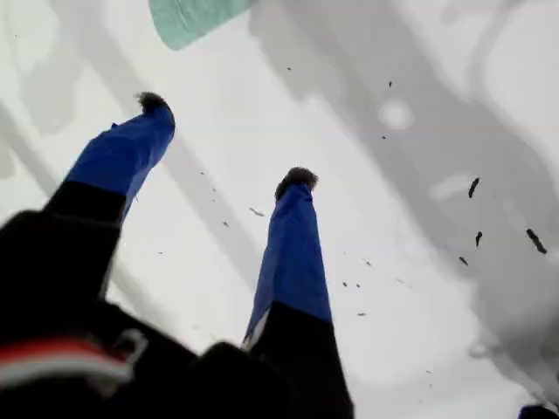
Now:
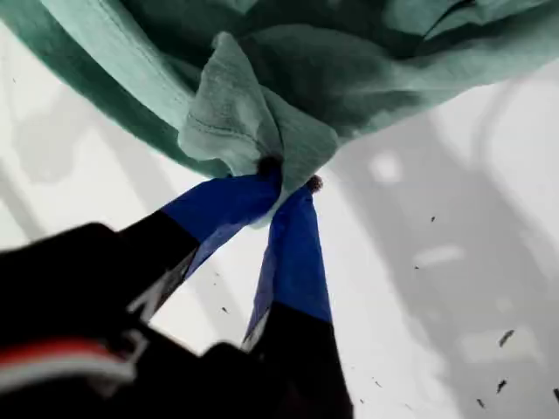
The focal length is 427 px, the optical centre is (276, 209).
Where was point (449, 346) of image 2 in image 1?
[425, 206]
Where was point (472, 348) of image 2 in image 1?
[445, 203]
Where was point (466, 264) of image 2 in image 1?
[425, 114]
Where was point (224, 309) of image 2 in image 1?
[225, 224]
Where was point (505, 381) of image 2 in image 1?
[480, 233]
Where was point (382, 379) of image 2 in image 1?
[372, 260]
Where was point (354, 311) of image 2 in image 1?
[337, 193]
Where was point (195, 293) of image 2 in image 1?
[197, 214]
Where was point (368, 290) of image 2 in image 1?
[345, 167]
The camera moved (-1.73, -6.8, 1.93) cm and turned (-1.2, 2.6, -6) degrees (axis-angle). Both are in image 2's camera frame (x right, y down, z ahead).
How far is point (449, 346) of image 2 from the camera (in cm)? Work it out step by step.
In image 1: (425, 206)
Lens distortion: small
With the camera's turn undone = (425, 206) rotated by (1.2, -2.6, 6) degrees = (404, 212)
Parallax in y = 212 − 346 = -134 px
Pixels from centre = 212 − 209 = 3 px
Depth = (focal length × move down − pixels from centre × move ahead) / parallax = (427 × (-6.8) − 3 × 1.93) / (-134) = (-2903.6 − 5.79) / (-134) = -2909.39 / (-134) = 21.7 cm
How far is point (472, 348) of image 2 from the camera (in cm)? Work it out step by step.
In image 1: (445, 203)
Lens distortion: small
With the camera's turn undone = (445, 203) rotated by (1.2, -2.6, 6) degrees = (423, 211)
Parallax in y = 211 − 348 = -137 px
Pixels from centre = 211 − 209 = 2 px
Depth = (focal length × move down − pixels from centre × move ahead) / parallax = (427 × (-6.8) − 2 × 1.93) / (-137) = (-2903.6 − 3.86) / (-137) = -2907.46 / (-137) = 21.2 cm
